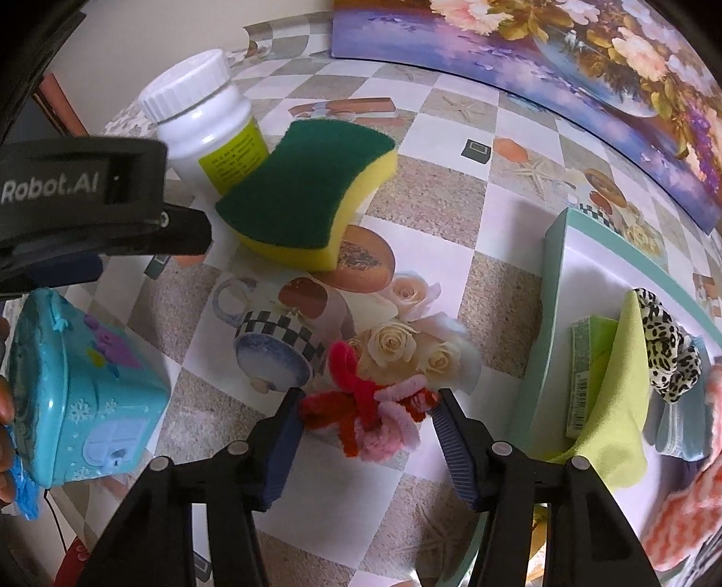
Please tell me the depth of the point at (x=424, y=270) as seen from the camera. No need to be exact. 0.15 m.
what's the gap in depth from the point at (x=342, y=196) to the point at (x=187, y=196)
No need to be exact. 0.05 m.
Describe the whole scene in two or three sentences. A black gripper holds a fuzzy red and pink item over a table with a checked cover printed with roses and cups. A white bottle, a green and yellow sponge and a turquoise container are on the left, and a bin of cloths and other small things is on the right. A painting of flowers stands at the back.
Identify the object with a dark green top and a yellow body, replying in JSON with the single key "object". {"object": "sponge"}
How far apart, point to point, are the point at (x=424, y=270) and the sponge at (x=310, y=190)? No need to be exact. 0.07 m.
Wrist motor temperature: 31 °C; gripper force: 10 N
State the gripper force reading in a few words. 10 N
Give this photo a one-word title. Tabletop
